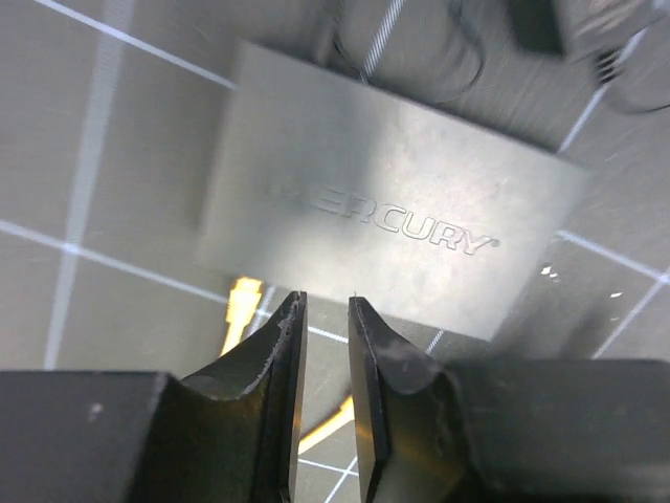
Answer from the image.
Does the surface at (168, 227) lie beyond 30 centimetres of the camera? no
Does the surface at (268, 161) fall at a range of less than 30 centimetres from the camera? yes
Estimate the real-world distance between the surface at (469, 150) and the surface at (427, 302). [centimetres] 7.6 centimetres or so.
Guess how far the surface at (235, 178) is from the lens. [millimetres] The depth is 174 millimetres.
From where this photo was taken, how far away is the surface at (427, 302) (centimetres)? 20.6 centimetres or so.
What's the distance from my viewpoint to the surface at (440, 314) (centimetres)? Close to 21.0 centimetres.
